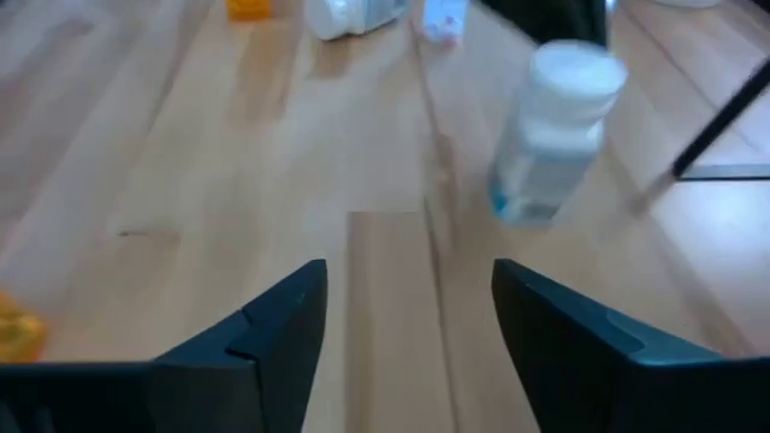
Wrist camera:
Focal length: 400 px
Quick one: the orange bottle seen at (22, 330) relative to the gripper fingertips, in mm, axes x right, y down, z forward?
[-165, 28, 56]
